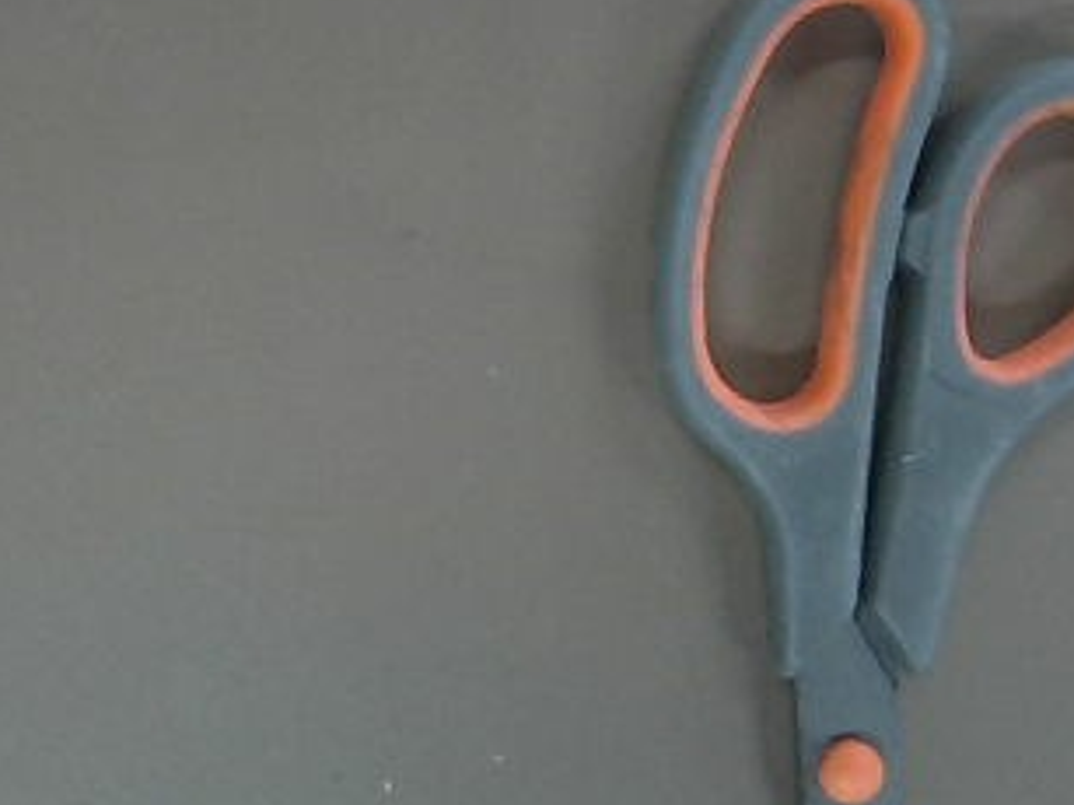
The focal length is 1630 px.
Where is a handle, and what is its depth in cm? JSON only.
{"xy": [799, 449], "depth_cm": 23.4}
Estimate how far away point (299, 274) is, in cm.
23.5
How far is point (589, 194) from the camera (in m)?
0.237
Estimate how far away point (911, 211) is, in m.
0.233
